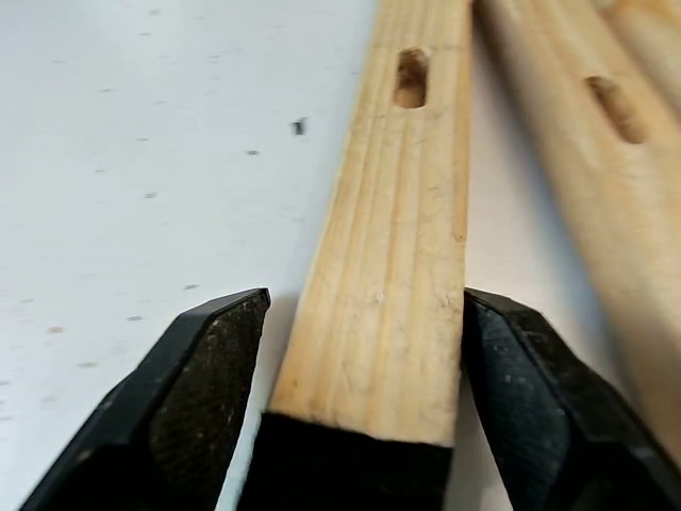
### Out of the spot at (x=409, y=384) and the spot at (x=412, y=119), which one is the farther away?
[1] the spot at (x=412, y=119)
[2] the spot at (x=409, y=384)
1

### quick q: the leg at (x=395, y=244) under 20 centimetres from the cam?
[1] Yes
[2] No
1

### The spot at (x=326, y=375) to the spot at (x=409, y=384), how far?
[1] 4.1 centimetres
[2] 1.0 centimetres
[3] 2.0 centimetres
3

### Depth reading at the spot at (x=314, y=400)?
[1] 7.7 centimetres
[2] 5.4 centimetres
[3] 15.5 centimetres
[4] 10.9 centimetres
1

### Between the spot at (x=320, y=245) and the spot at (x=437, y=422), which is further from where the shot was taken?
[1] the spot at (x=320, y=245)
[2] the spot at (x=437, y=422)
1

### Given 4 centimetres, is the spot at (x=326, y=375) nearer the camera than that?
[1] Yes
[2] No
2

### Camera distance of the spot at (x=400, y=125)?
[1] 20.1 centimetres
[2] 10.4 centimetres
2

